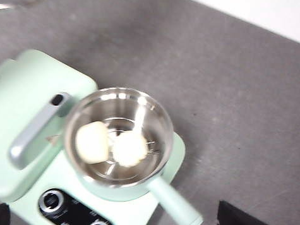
To line the gripper up with the steamer @ (96, 95), it needs to move 2.5 cm to the left.
Ignoring sideways offset, the steamer @ (96, 95) is ahead of the fingertips along the tool axis by 29.8 cm.
